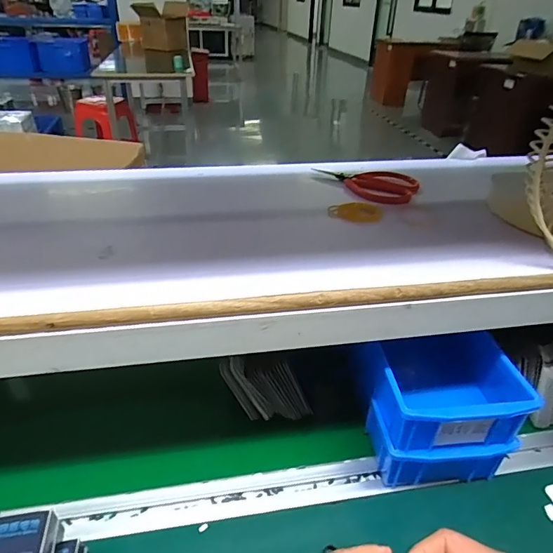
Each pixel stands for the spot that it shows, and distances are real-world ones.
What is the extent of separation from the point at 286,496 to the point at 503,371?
26.0 centimetres

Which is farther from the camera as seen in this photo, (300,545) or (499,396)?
(499,396)

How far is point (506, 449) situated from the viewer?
1.449 feet

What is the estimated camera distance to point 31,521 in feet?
1.037

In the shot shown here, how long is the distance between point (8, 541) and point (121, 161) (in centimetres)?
148.8

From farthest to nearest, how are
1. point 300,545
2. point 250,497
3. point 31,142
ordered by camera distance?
point 31,142
point 250,497
point 300,545

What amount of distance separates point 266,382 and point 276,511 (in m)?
0.125

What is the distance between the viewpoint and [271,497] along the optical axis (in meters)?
0.457

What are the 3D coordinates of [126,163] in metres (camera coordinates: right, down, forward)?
(-0.544, -0.409, 1.604)

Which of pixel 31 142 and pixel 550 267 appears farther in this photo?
pixel 31 142

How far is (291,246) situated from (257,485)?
0.277 meters

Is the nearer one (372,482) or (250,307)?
(250,307)

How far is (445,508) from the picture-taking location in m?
0.452

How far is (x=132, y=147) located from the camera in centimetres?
161.3

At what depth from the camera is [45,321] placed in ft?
1.055

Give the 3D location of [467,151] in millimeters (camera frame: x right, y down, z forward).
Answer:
(276, -180, 639)

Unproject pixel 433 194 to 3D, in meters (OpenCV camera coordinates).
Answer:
(0.248, -0.129, 0.697)

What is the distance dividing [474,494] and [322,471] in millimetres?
158

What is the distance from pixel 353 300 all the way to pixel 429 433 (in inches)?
6.44

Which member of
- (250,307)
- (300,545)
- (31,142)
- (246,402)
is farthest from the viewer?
(31,142)

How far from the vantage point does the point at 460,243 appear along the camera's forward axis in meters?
0.469

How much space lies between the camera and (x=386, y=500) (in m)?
0.444

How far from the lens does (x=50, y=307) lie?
415mm
